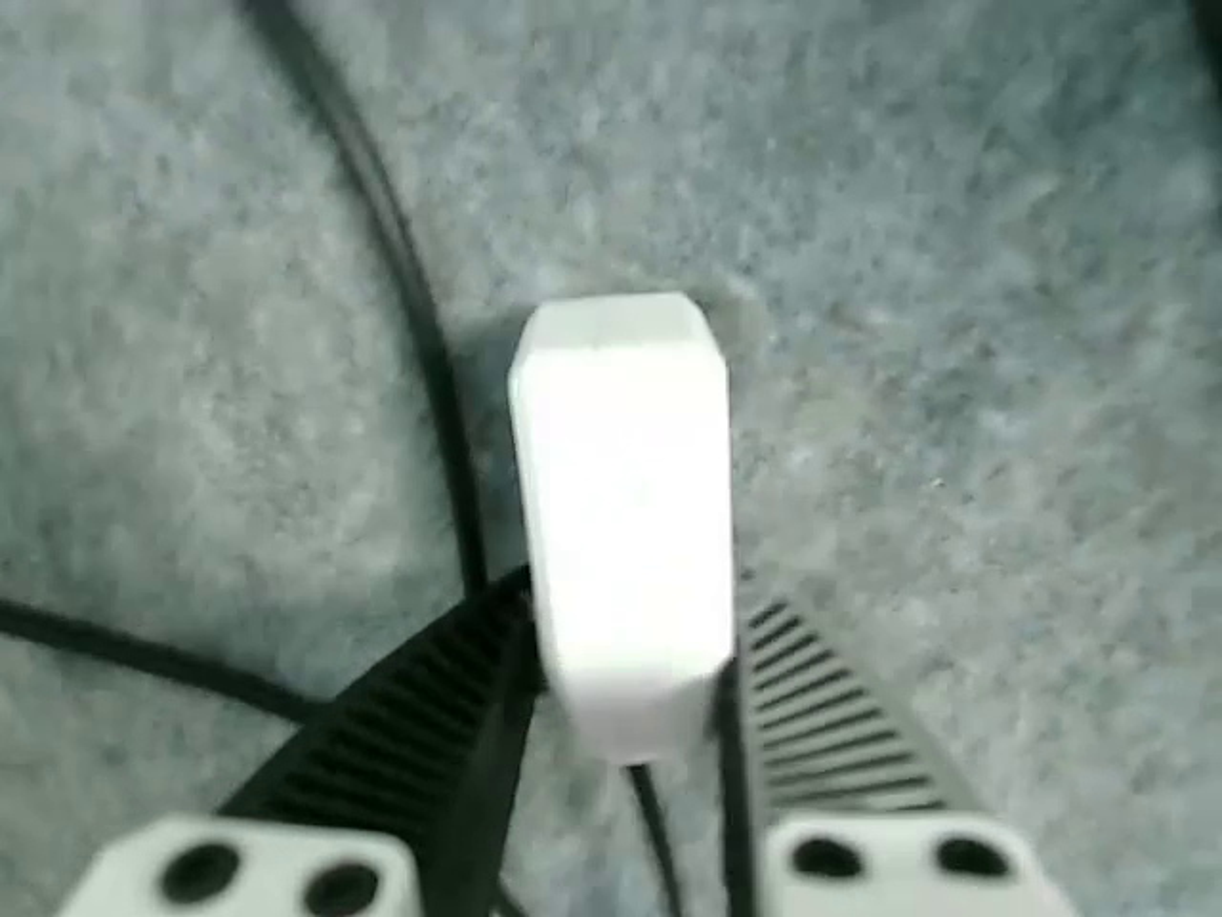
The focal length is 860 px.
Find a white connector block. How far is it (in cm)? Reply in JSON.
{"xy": [617, 381], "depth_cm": 8.8}
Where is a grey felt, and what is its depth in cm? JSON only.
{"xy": [936, 211], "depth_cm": 9.8}
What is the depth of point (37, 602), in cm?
12.5
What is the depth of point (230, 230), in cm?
10.2
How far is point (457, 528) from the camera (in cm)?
11.6
